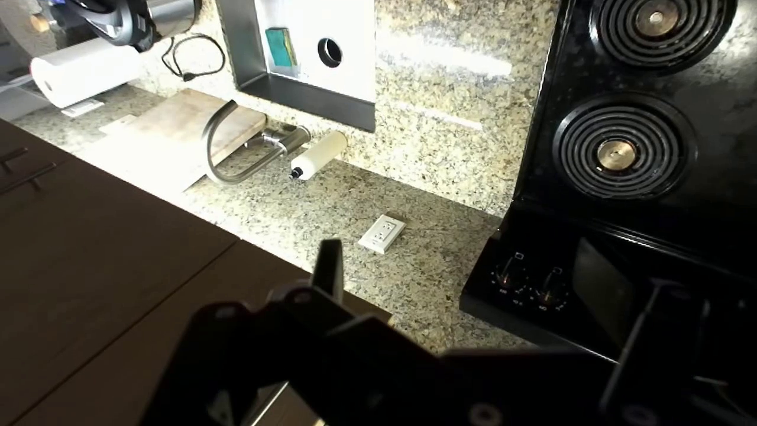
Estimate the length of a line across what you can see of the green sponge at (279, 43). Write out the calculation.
Actual size ≈ 10.6 cm
Endpoints: (275, 28), (286, 66)
Size in pixels = √((286 − 275)² + (66 − 28)²) = 40 px
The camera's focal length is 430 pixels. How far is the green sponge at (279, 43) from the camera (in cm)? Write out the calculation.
Depth = focal length × actual size ÷ size in pixels = 430 × 10.6 ÷ 40 = 114.0 cm
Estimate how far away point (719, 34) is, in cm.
58.5
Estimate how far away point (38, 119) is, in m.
1.528
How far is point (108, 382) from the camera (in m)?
0.457
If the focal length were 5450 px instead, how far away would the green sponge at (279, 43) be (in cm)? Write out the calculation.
Depth = focal length × actual size ÷ size in pixels = 5450 × 10.6 ÷ 40 = 1444.2 cm
